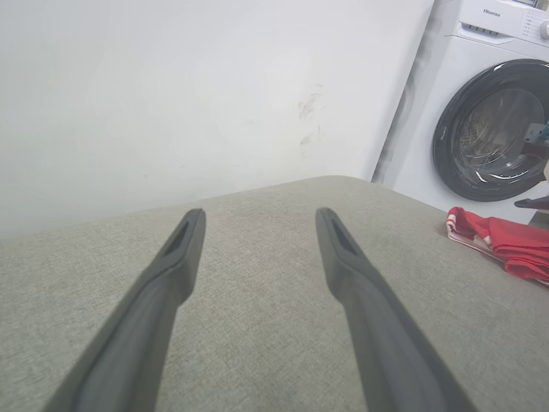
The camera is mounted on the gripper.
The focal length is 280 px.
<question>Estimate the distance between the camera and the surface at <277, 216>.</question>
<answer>35.8 cm</answer>
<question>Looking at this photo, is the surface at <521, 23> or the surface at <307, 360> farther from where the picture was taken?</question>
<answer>the surface at <521, 23></answer>
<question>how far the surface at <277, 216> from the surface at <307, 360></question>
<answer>20.1 cm</answer>
